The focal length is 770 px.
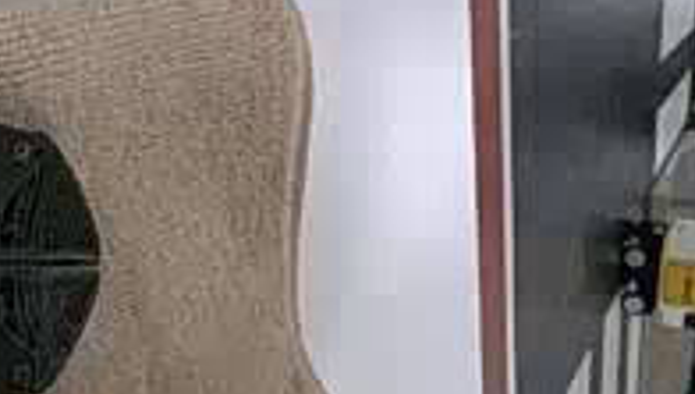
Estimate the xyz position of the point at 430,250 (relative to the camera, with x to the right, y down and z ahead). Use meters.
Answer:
(0.047, 0.030, 0.430)

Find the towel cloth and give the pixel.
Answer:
(189,175)

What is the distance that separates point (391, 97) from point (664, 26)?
21.169ft

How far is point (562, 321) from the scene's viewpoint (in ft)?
13.715

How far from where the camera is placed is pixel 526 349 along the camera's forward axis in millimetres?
3654

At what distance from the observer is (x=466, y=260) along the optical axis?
48.2 centimetres

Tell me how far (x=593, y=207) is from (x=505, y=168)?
5.580 feet

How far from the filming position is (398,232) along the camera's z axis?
0.396 metres

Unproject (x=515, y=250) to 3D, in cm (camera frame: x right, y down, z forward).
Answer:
(74.5, 23.9, 338.5)

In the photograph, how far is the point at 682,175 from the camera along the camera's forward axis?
7.293 m

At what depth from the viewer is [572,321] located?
439.2 centimetres

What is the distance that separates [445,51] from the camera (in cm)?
42.4

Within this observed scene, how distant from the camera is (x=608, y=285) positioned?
5.162m
